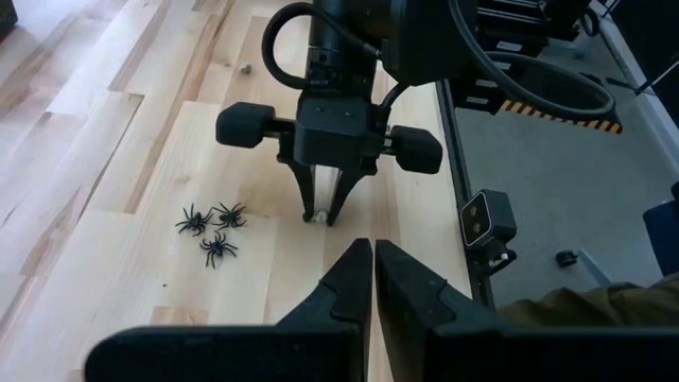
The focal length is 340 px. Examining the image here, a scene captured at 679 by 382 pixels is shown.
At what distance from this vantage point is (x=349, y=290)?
0.070m

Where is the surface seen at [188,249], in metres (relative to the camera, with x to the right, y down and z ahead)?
(-0.137, 0.049, 0.303)

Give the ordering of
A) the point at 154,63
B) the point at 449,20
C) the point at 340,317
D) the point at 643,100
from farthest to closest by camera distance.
the point at 643,100 > the point at 154,63 > the point at 449,20 > the point at 340,317

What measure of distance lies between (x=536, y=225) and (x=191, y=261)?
5.054ft

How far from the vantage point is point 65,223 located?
0.983 feet

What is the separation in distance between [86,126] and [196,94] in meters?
0.118

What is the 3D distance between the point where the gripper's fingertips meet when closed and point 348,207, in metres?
0.243

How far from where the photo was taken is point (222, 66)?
1.452 ft

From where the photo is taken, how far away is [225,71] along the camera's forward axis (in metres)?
0.437

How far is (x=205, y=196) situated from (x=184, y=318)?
11.5cm

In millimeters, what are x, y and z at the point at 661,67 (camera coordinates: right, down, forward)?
(2003, -796, 2138)

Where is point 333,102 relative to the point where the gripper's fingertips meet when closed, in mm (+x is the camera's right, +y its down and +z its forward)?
(-17, -86, 143)

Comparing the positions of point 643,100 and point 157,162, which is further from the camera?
point 643,100

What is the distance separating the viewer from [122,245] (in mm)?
296

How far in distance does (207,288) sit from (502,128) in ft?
6.030

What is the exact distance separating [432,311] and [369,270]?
2.3 centimetres

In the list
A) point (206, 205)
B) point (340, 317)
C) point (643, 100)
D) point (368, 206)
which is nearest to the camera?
point (340, 317)

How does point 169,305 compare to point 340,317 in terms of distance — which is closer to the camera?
point 340,317

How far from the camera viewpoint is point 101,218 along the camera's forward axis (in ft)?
1.008

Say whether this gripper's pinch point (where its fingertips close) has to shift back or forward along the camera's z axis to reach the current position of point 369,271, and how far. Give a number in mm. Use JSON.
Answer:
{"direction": "back", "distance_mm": 27}

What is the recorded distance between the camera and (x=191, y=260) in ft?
0.981

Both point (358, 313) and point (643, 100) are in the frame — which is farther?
point (643, 100)

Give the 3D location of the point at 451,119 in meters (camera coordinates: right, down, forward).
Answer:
(0.143, -0.098, 0.450)

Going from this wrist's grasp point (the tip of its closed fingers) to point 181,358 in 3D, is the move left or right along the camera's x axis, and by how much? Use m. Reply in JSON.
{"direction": "left", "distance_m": 0.026}

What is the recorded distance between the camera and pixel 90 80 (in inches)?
15.55

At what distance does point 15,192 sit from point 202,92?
0.203 meters

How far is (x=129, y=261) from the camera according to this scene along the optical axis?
0.290 meters
